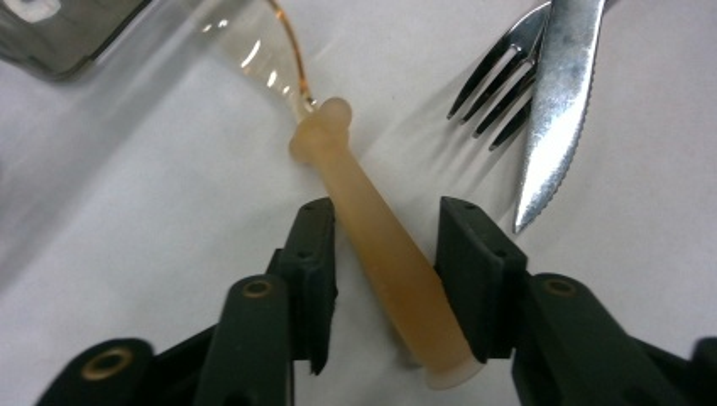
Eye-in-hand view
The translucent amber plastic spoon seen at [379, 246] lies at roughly 3.5 in from the camera.
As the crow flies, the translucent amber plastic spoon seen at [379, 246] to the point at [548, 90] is 2.9 in.
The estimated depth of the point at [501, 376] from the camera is 3.9 in.
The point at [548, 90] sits 4.4 in from the camera.
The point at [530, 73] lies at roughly 4.5 in from the camera.
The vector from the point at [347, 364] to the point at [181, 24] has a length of 4.6 in.
